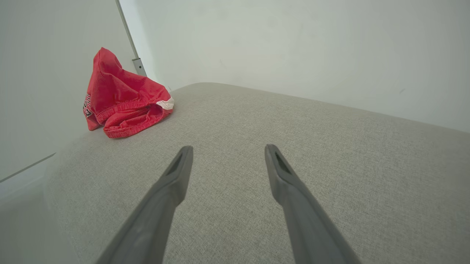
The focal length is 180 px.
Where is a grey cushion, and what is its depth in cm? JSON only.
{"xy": [380, 164], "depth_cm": 22.0}
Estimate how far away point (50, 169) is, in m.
0.34
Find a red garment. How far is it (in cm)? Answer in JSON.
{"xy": [129, 103], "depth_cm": 38.4}
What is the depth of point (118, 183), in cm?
26.6
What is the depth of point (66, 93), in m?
0.84
